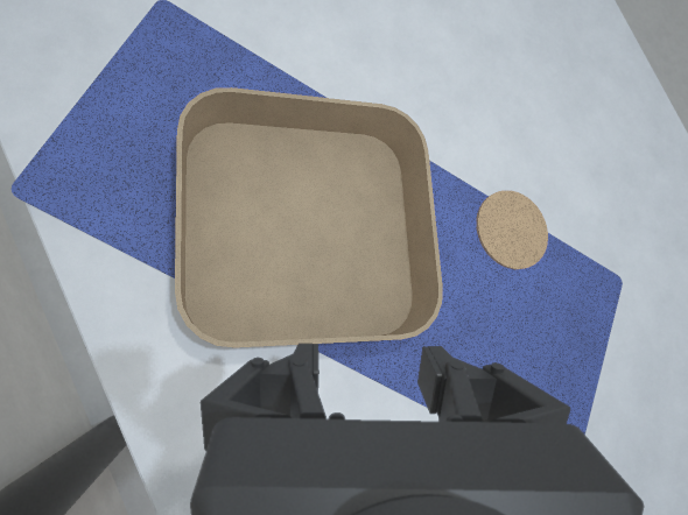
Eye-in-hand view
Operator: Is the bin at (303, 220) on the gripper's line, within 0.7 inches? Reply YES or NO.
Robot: NO
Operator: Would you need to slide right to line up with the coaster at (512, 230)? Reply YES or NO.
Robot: YES
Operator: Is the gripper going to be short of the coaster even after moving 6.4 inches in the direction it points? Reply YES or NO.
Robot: YES
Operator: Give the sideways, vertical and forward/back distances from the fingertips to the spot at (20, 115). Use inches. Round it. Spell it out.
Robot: Left: twelve inches; up: four inches; forward: eleven inches
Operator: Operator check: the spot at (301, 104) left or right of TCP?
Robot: Left
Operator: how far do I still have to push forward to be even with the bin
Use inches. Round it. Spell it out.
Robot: Eleven inches
